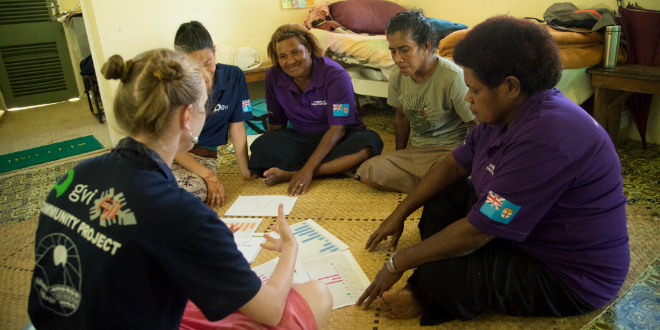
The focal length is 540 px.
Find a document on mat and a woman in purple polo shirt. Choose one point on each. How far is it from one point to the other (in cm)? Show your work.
Document on mat: at (260, 206), depth: about 231.0 cm
Woman in purple polo shirt: at (511, 198), depth: about 137.1 cm
Gap in the image plane: about 76.6 cm
Depth gap = 231.0 - 137.1 = 93.9 cm
Straight-line distance = sqrt(gap in the image plane^2 + depth gap^2) = sqrt(76.6^2 + 93.9^2) = 121.2 cm
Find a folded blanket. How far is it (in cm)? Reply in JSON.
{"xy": [565, 42], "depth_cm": 246.9}
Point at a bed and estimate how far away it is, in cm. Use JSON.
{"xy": [383, 64], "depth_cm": 309.2}
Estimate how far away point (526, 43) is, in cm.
137.8
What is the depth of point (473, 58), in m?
1.433
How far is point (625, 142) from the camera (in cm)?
277.5
